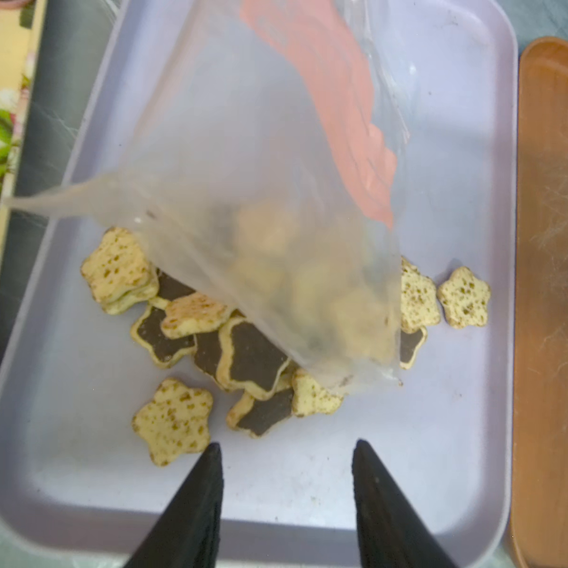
- left or right for the lilac tray at 57,467
= left
- Along the tool's pointing axis, how far past the tip is the lilac tray at 57,467, in cm?
= 1.6
